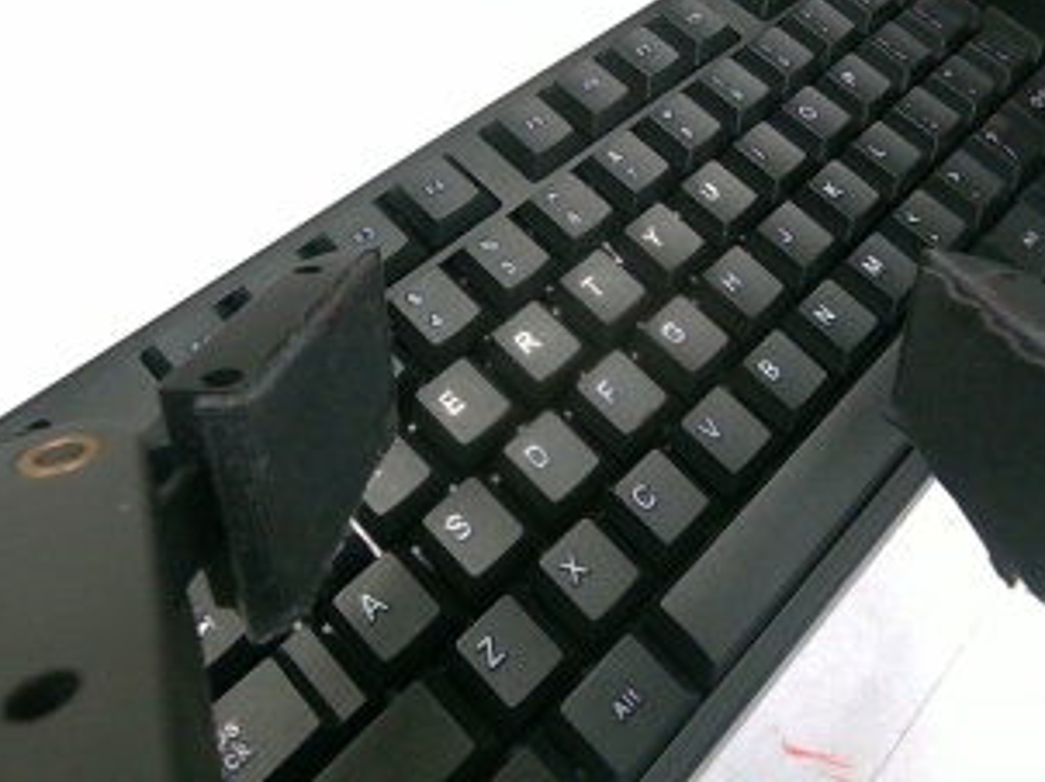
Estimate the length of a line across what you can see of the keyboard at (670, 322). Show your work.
True span ≈ 13.1 cm
Edge pixels: (519, 88), (840, 585)
Span in the image = √((840 − 519)² + (585 − 88)²) = 592 px
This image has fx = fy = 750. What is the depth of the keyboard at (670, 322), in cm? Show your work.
Depth = focal length × true span ÷ span in the image = 750 × 13.1 ÷ 592 = 16.6 cm
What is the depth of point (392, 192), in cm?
16.1
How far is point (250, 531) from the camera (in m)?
0.076
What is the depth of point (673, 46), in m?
0.192
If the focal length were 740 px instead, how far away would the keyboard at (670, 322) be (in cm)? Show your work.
Depth = focal length × true span ÷ span in the image = 740 × 13.1 ÷ 592 = 16.4 cm
